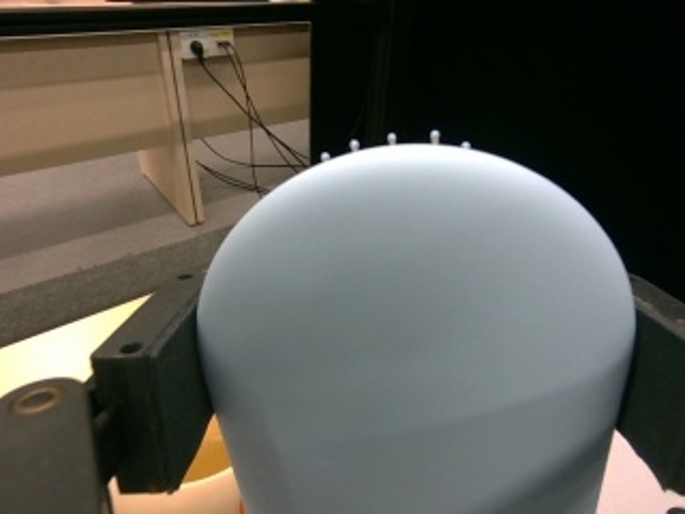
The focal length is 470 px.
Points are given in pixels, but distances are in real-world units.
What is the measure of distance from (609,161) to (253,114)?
3.957ft

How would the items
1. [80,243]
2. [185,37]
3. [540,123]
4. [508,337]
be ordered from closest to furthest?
[508,337] < [540,123] < [185,37] < [80,243]

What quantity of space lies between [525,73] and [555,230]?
3.638 feet

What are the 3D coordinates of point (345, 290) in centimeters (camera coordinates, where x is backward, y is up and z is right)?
(-7.2, -0.5, 0.1)

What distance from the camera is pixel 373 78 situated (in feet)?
4.414

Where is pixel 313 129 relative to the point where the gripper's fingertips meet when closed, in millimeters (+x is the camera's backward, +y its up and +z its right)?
(-1328, 401, -102)

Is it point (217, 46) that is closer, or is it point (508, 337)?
point (508, 337)

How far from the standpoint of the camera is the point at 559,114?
99.0 centimetres

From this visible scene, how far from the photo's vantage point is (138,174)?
86.11 inches

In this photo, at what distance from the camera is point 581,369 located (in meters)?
0.072

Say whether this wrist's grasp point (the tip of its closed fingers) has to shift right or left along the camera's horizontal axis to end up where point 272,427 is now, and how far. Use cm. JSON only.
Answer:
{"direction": "left", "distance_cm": 2.6}

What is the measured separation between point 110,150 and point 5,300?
0.551 meters

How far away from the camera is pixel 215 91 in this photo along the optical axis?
160.1 centimetres

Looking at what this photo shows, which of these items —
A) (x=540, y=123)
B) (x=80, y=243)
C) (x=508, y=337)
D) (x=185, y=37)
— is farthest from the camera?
(x=80, y=243)

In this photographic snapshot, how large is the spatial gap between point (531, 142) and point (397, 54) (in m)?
0.464

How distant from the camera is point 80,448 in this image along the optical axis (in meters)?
0.057

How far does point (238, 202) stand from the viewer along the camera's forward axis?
6.554 feet

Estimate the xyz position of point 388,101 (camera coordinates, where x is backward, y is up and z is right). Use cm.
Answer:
(-133.9, 44.9, 13.5)

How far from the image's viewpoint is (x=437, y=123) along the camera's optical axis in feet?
4.241

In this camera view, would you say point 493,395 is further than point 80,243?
No

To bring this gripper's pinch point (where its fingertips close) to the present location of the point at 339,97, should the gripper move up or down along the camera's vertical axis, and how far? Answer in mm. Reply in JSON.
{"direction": "up", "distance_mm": 487}

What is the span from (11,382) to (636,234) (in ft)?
3.354

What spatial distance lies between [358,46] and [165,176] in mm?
986

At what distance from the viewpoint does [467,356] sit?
0.071 m

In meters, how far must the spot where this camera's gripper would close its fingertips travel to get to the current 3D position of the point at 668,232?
0.967

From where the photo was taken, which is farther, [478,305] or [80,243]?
[80,243]

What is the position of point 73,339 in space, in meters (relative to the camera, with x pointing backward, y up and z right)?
(-0.412, -0.072, -0.233)
